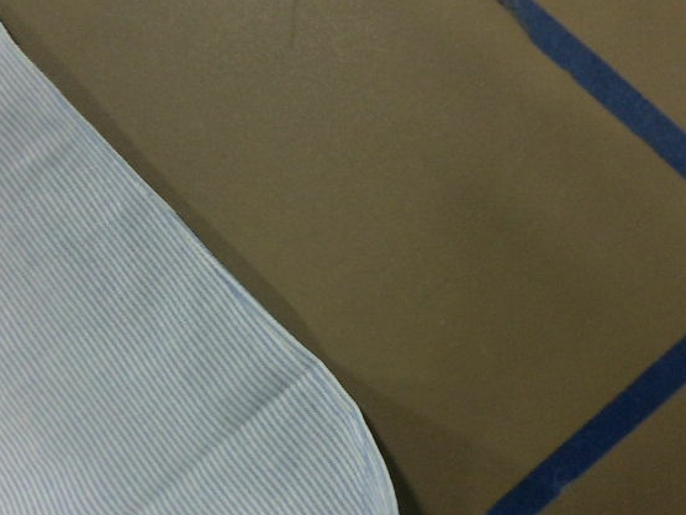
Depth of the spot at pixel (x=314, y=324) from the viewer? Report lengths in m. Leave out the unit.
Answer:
0.191
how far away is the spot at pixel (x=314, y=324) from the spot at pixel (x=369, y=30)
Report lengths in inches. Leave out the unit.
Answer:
4.0
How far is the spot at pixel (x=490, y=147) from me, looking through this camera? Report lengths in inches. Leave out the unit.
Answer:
7.2
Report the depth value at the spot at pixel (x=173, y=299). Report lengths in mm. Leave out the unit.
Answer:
204
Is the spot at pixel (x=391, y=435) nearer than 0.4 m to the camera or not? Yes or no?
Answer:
Yes.
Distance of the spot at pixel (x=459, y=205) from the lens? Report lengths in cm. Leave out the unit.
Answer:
18.3
